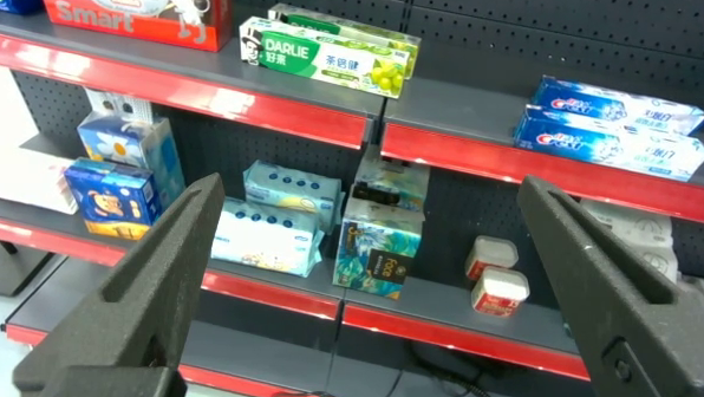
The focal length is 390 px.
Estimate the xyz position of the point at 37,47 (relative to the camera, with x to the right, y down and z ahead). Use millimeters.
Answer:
(-399, -191, 483)

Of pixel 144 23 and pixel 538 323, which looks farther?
pixel 538 323

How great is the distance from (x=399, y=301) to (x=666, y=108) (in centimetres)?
51.0

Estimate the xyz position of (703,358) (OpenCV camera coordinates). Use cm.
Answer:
(6.2, 2.8, 6.9)

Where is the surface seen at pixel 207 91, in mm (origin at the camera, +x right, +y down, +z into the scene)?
(-177, -131, 472)

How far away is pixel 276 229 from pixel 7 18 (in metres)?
0.487

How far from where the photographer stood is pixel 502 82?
1.955 ft

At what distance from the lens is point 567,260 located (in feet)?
0.343

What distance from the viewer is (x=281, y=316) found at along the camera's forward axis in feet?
3.450

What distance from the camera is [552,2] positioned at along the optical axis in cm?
60.9

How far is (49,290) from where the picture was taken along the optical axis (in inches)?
42.00

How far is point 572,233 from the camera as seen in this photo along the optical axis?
0.101m

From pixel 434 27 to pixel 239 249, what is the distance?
0.529 meters

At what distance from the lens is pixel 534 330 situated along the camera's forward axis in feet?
2.482

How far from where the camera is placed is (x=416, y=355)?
3.341 feet

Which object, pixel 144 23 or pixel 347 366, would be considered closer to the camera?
pixel 144 23

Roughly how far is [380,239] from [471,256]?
0.862 feet

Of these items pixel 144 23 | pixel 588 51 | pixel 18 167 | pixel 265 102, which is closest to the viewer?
pixel 265 102

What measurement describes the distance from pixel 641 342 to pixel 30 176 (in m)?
0.961

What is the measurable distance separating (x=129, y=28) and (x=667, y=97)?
0.822 meters

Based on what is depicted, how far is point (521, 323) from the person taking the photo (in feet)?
2.507

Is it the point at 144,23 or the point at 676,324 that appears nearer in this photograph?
the point at 676,324

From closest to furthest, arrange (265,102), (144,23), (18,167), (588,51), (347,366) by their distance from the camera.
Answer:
(265,102) < (144,23) < (588,51) < (18,167) < (347,366)
